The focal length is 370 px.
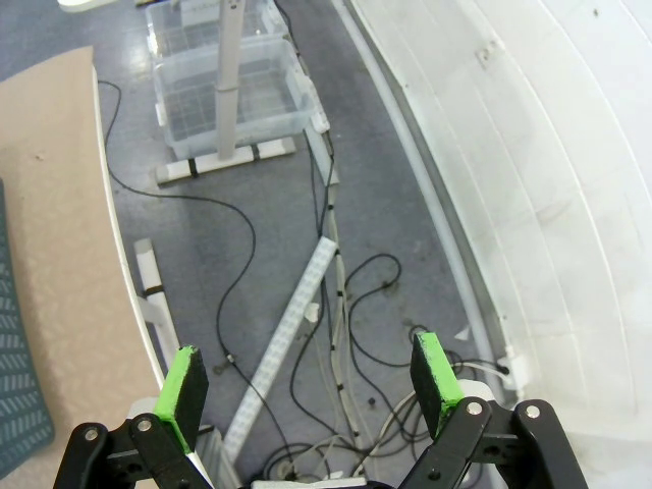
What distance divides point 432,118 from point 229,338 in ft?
3.547

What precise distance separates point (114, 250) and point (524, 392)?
141.4cm

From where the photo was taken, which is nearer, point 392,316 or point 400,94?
point 392,316

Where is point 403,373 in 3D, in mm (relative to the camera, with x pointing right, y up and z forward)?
(271, -415, 1231)

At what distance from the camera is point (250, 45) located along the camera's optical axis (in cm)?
123.7

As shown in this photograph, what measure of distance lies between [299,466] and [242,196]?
0.926m

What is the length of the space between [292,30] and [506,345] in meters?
1.597

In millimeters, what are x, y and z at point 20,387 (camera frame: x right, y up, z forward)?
(-254, -110, 215)

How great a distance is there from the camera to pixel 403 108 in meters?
1.430

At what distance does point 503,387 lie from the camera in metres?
1.260

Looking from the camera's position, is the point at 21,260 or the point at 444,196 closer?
the point at 21,260

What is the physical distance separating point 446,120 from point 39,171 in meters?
1.273

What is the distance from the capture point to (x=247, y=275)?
1.171 meters

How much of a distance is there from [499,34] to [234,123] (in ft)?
2.741

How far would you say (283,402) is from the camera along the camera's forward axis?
111.5 centimetres

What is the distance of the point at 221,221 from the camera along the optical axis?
1.187 m

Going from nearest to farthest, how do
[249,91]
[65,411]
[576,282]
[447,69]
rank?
[65,411] < [576,282] < [447,69] < [249,91]

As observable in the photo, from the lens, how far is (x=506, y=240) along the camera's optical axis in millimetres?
1153

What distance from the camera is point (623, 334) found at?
77.5 cm

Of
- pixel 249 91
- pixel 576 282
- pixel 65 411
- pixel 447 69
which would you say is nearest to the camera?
pixel 65 411

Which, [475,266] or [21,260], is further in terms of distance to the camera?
[475,266]

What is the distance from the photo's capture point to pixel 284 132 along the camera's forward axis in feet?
4.150

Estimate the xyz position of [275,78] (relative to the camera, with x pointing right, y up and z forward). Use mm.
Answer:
(-203, 704, 1356)
